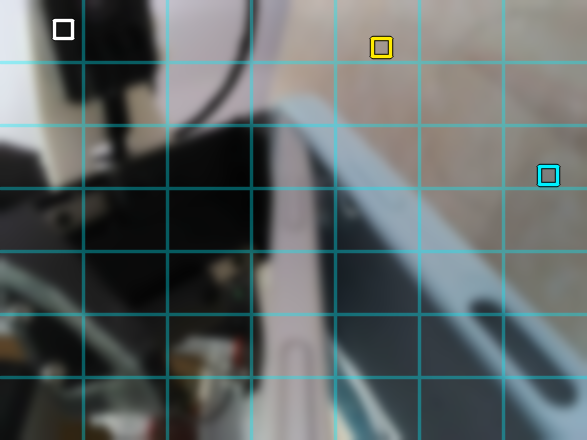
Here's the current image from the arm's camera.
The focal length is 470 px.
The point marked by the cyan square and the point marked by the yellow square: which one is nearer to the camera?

The point marked by the cyan square

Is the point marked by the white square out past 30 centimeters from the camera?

No

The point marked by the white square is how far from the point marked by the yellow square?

17.7 centimeters

